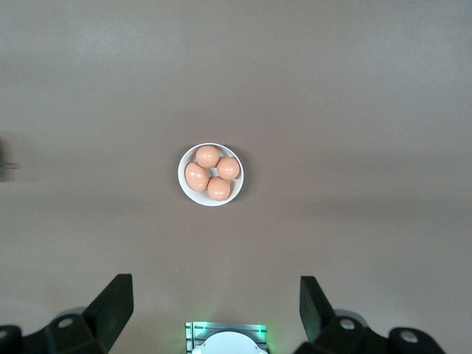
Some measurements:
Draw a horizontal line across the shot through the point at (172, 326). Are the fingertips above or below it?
Above.

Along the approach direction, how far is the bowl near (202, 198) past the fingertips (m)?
0.380 m.

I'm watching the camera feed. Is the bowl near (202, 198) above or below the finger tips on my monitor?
Above.

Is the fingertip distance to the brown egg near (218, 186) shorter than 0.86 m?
Yes.

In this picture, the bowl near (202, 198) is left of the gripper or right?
Left.

